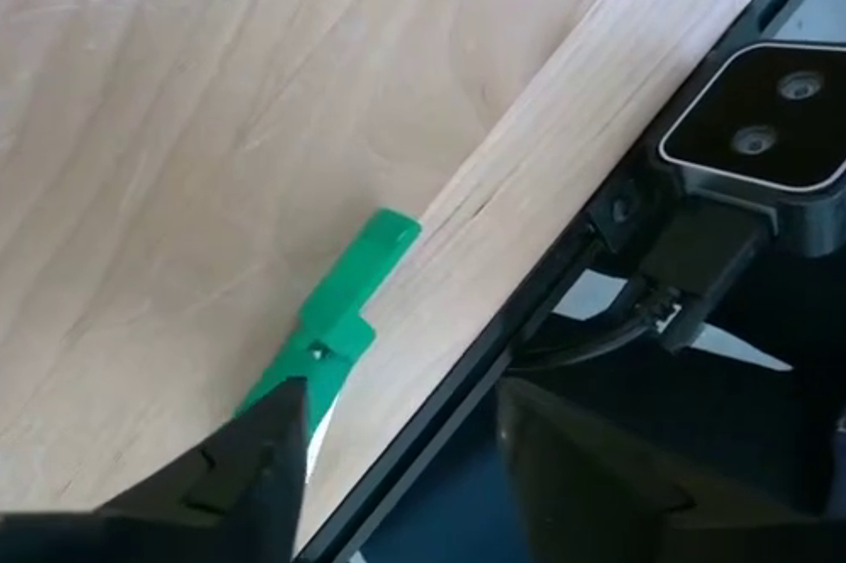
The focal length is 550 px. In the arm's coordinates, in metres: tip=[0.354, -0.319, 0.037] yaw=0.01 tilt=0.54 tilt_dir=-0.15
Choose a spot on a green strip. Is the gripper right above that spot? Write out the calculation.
Green strip: pixel (345, 311)
Going straight down, the gripper lands at: (352, 354)
Offset right in the image ~ 0.000 m
Offset up in the image ~ 0.010 m
Image right, in the arm's axes = (cos(yaw), sin(yaw)) = (cos(0.01), sin(0.01)) = (1.000, 0.010)
Image up, in the arm's axes = (-sin(yaw), cos(yaw)) = (-0.010, 1.000)
Move = offset right * image right + offset up * image up = 0.000 * (1.000, 0.010) + 0.010 * (-0.010, 1.000) = (0.000, 0.010) m
Goal = tip + move = (0.354, -0.319) + (0.000, 0.010) = (0.354, -0.309) m
Distance to move = sqrt(0.000**2 + 0.010**2) = 0.010 m
Lined up (within 0.02 m)? 0.010 < 0.02, so yes
